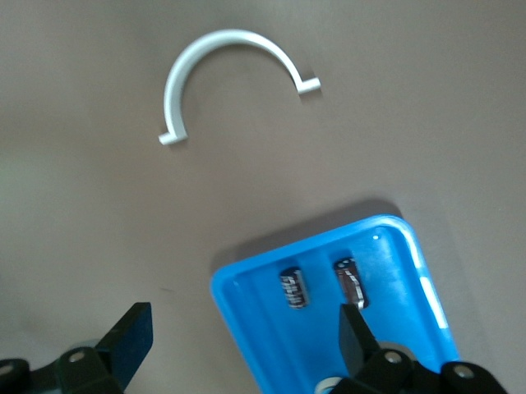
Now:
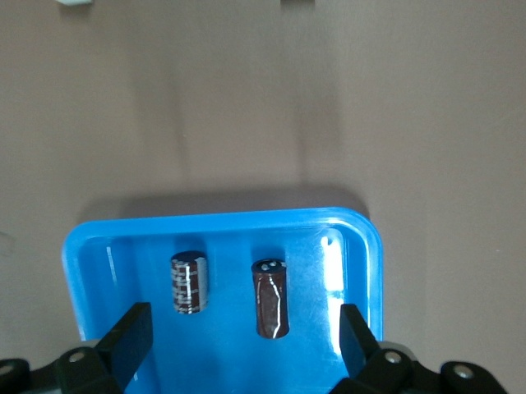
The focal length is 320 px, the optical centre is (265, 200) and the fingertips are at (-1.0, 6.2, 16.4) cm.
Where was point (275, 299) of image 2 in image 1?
[354, 283]
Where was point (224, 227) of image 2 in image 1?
[308, 248]
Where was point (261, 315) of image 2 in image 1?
[349, 296]
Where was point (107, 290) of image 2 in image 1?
[242, 307]
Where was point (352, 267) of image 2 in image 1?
[399, 249]
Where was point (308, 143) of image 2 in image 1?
[345, 177]
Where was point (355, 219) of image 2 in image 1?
[391, 219]
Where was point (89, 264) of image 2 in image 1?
[228, 294]
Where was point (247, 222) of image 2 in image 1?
[321, 240]
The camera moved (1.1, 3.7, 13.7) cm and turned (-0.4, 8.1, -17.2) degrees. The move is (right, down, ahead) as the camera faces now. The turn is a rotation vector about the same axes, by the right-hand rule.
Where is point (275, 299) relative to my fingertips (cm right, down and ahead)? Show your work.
Same point in image 1: (354, 283)
Lens distortion: small
Without the rotation = (354, 283) rotated by (0.4, -8.1, 17.2) degrees = (280, 294)
Parallax in x = 280 − 275 = 5 px, too small to triangulate
Estimated depth ≈ 25.3 cm
Right of the camera = (x − centre x) × depth ÷ focal length = (275 − 265) × 25.3 ÷ 320 = 0.8 cm
Down from the camera = (y − centre y) × depth ÷ focal length = (299 − 200) × 25.3 ÷ 320 = 7.8 cm
Offset = (right, down, depth) − fingertips = (0.8, 7.8, 25.3) − (-1.0, 6.2, 16.4) = (1.8, 1.6, 8.9) cm
Is that point where the fingertips would close? no
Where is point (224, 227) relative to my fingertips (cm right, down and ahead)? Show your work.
Same point in image 1: (308, 248)
Lens distortion: small
Without the rotation = (308, 248) rotated by (0.4, -8.1, 17.2) degrees = (248, 249)
Parallax in x = 248 − 224 = 24 px
Pixels from centre = 248 − 265 = -17 px
Depth = (focal length × move right − pixels from centre × move ahead) ÷ parallax = (320 × 1.1 − (-17) × 13.7) ÷ 24 = (352 − (-232.9)) ÷ 24 = 584.9 ÷ 24 = 24.4 cm
Right of the camera = (x − centre x) × depth ÷ focal length = (224 − 265) × 24.4 ÷ 320 = -3.1 cm
Down from the camera = (y − centre y) × depth ÷ focal length = (227 − 200) × 24.4 ÷ 320 = 2.1 cm
Offset = (right, down, depth) − fingertips = (-3.1, 2.1, 24.4) − (-1.0, 6.2, 16.4) = (-2.1, -4.1, 8.0) cm
Is that point where the fingertips would close? no
